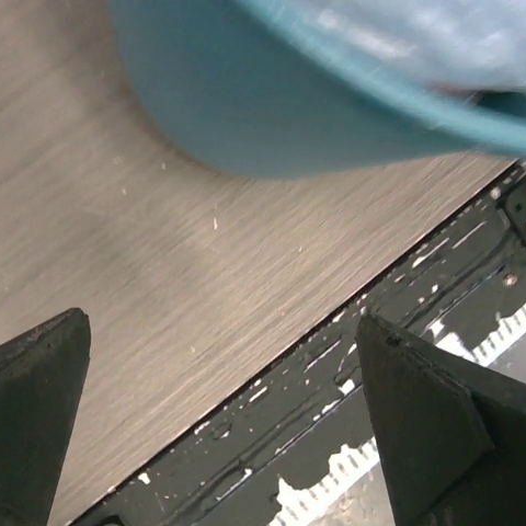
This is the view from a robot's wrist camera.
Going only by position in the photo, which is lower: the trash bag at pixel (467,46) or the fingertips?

the fingertips

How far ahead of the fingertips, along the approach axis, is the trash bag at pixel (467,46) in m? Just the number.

0.044

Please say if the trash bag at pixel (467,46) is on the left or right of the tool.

right

